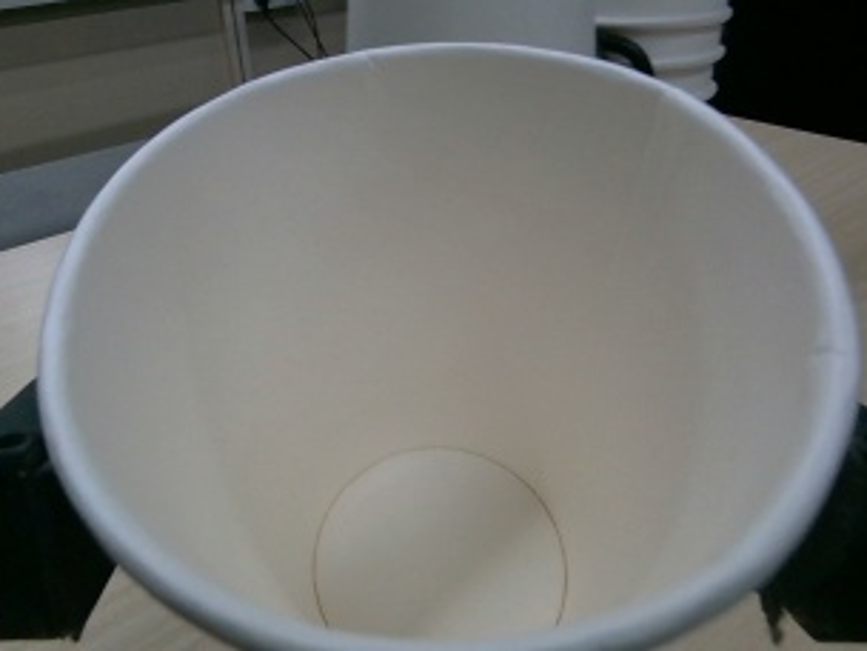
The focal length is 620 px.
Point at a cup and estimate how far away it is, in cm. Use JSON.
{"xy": [452, 352], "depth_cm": 12.5}
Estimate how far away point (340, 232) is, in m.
0.103
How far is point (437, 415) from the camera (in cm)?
13.9
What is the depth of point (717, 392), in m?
0.075
